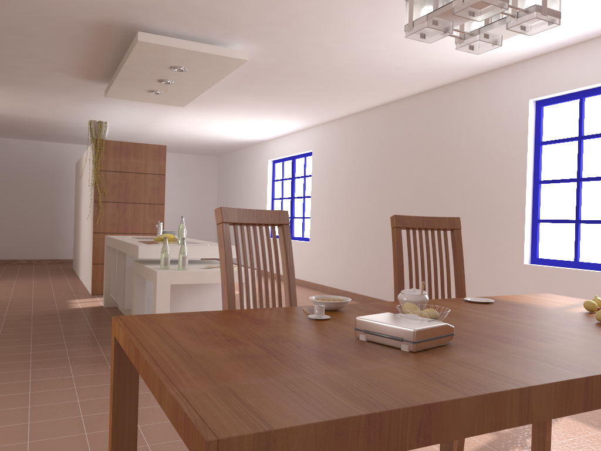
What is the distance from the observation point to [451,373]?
3.23ft

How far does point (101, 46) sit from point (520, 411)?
4608 mm

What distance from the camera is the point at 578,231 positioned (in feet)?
13.7

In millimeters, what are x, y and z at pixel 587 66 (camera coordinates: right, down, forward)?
(2240, -1238, 4058)

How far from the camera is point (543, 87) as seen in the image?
14.5 ft

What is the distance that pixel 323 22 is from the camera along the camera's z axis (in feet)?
12.6

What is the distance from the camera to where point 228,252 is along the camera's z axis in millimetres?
1785

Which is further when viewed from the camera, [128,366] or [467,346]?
[128,366]

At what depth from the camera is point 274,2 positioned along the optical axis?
3.52 m

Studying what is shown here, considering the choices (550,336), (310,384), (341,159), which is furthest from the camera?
(341,159)

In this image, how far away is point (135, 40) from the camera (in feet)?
13.3

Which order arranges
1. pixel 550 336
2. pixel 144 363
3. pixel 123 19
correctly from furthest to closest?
1. pixel 123 19
2. pixel 550 336
3. pixel 144 363

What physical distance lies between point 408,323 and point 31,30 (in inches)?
167

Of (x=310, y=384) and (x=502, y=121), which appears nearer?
(x=310, y=384)

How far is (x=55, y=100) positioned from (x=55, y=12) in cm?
327

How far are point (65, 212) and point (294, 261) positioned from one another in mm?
5373

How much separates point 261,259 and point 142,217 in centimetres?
325

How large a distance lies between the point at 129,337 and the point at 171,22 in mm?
3333

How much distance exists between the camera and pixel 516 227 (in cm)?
462

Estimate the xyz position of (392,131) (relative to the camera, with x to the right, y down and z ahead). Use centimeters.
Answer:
(111, -113, 626)

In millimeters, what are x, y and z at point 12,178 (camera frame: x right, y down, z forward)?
(-5730, -929, 10360)

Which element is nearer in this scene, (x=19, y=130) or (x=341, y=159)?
(x=341, y=159)

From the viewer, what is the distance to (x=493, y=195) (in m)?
4.86
